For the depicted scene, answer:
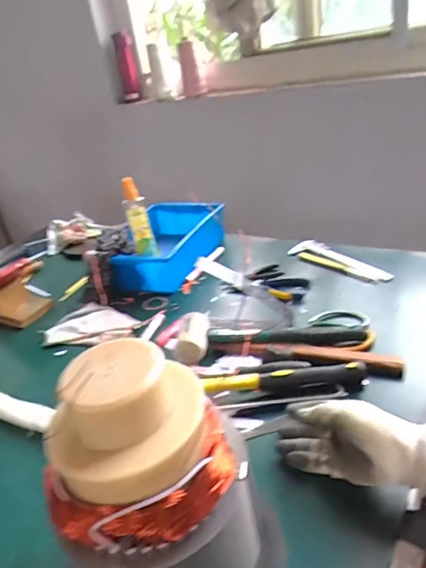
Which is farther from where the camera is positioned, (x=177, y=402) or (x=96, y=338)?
(x=96, y=338)

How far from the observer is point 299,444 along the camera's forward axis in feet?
1.655

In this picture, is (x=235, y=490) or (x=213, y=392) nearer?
(x=235, y=490)

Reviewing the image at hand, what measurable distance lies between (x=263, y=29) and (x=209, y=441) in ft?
5.724

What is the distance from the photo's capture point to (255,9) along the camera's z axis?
3.801 feet

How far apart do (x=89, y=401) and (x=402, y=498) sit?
35.4 cm

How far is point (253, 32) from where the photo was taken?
4.244ft

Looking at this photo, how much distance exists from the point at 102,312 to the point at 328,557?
58.0 cm

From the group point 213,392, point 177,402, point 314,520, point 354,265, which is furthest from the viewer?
point 354,265

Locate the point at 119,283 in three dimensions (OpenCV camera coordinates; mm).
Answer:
(-196, -1, 931)

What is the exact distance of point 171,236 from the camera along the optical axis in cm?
122.4

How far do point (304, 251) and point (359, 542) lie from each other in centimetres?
63.2

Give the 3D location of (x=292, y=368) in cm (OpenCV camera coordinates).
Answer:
(10.9, 11.6, 60.7)

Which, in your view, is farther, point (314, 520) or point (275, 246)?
point (275, 246)

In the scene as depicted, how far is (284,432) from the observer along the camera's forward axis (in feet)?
1.751

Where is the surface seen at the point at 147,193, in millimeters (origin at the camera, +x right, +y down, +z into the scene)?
(-332, -461, 2261)

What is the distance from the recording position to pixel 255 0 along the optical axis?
1.121 meters

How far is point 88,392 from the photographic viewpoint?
28.5 cm

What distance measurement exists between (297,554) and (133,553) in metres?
0.176

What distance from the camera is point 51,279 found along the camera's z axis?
1.105 m

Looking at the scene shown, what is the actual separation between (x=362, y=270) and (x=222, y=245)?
1.080ft

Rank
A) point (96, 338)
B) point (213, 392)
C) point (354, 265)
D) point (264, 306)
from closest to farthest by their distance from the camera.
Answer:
point (213, 392), point (264, 306), point (96, 338), point (354, 265)

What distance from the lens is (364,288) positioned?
0.836m
